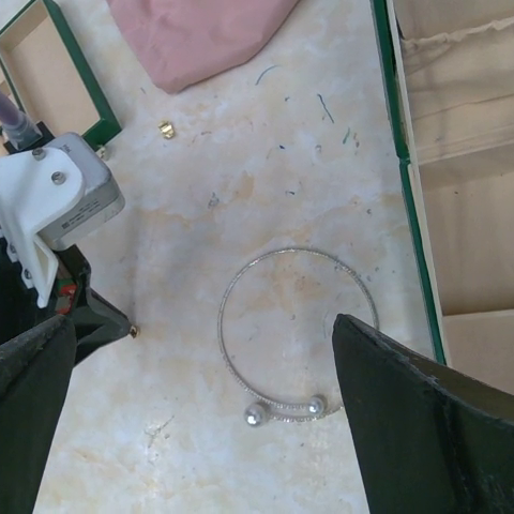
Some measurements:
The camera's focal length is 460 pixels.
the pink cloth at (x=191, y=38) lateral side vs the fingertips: left
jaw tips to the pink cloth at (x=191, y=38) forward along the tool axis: 10.8 in
